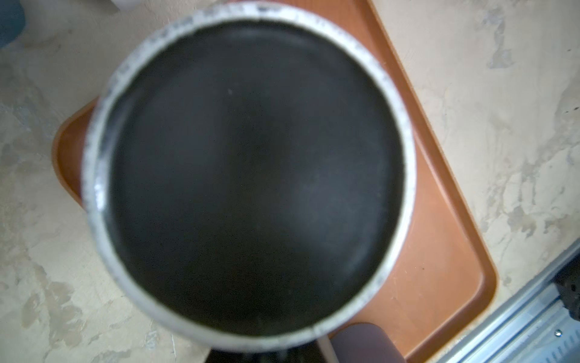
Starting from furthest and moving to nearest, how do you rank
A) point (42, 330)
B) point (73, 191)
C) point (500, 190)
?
point (500, 190) > point (42, 330) > point (73, 191)

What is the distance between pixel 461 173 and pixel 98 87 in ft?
1.131

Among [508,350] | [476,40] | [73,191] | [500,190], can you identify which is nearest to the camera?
[73,191]

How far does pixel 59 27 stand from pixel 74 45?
0.014 metres

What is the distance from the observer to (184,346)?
0.633 ft

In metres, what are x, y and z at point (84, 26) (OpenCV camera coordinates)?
(-0.142, -0.102, 0.148)

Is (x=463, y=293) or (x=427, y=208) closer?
(x=427, y=208)

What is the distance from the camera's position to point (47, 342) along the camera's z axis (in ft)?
0.568

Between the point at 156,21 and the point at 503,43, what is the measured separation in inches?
12.78

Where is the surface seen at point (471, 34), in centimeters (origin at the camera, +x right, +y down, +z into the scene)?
(18.9, -12.8, 19.8)

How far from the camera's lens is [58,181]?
0.159 m

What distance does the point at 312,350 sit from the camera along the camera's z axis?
2.57 inches

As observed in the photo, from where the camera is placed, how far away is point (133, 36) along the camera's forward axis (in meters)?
0.154

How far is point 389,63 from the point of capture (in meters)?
0.181

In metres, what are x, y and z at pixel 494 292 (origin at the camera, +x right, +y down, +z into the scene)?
(0.244, 0.124, 0.229)

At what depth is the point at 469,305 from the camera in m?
0.237

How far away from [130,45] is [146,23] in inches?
0.78

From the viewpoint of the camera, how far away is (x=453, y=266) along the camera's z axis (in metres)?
0.227

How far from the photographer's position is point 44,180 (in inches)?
6.20

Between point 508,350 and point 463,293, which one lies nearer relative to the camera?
point 463,293

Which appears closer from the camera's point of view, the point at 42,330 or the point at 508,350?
the point at 42,330

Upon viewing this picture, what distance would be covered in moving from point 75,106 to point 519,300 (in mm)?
511

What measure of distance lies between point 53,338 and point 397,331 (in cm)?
33.1
